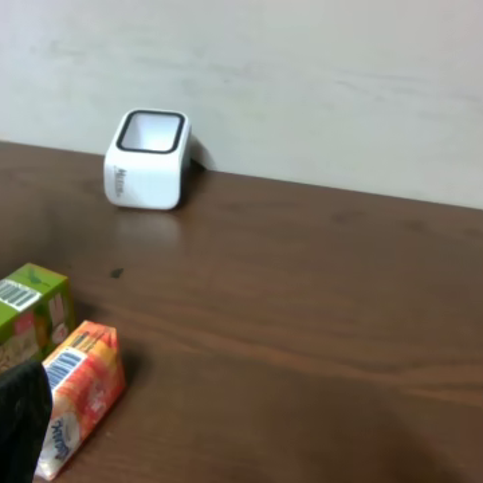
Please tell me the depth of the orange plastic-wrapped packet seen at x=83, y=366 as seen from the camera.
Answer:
24.2 centimetres.
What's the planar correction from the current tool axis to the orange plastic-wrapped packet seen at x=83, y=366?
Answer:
Left by 10.1 centimetres, then down by 9.4 centimetres.
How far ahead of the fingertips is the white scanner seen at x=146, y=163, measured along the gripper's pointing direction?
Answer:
40.3 centimetres.
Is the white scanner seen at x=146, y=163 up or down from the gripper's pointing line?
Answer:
Down.
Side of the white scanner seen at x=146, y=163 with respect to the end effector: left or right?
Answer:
Left.
